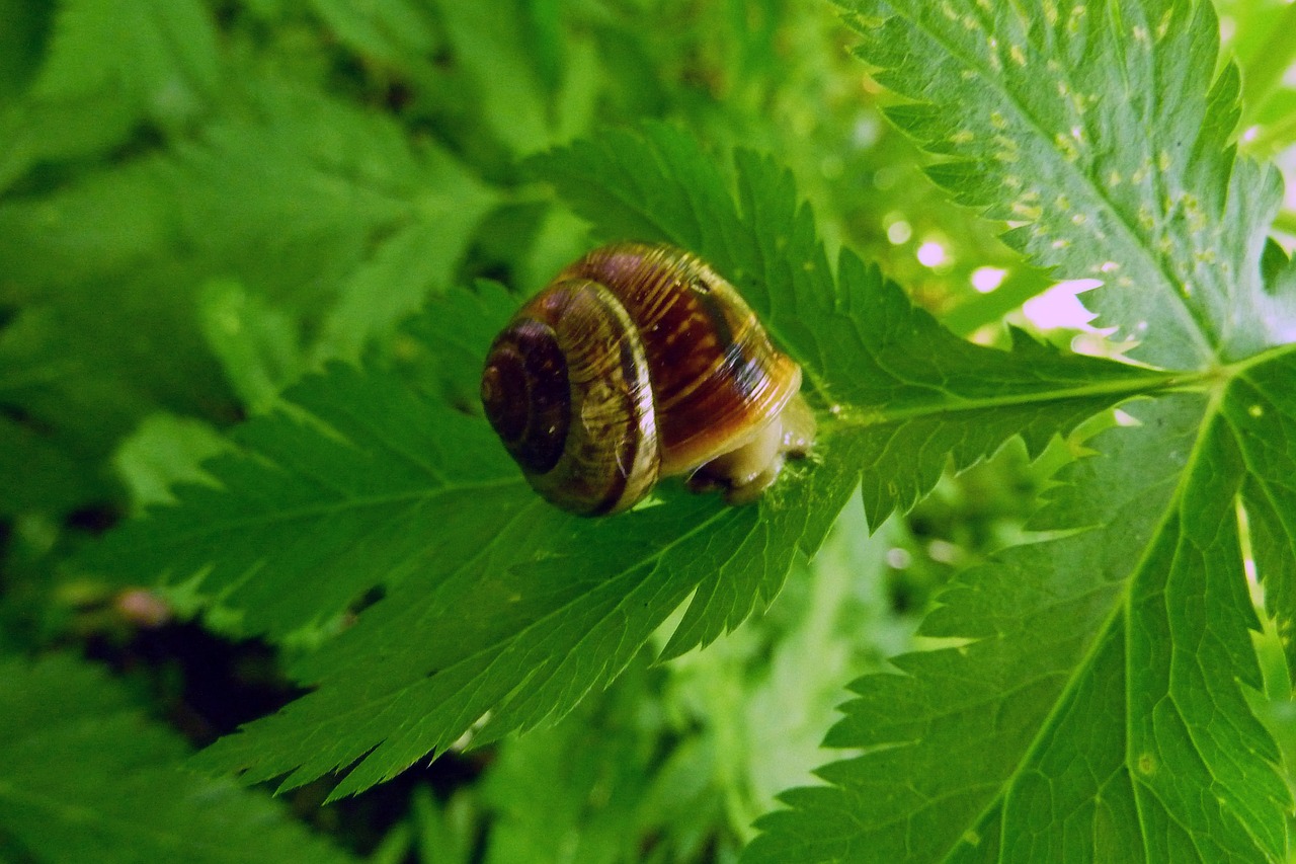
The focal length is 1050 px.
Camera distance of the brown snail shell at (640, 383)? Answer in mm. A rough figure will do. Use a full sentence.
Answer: From the lens, the brown snail shell at (640, 383) is about 66 millimeters away.
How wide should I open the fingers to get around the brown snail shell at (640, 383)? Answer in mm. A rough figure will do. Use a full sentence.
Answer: A grasp on the brown snail shell at (640, 383) requires a jaw opening of about 20 millimeters.
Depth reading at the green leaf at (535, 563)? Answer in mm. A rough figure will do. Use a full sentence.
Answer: The green leaf at (535, 563) lies at roughly 62 millimeters from the camera.
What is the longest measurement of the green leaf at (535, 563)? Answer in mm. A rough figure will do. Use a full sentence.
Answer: In the real world, the longest dimension of the green leaf at (535, 563) is about 69 millimeters.
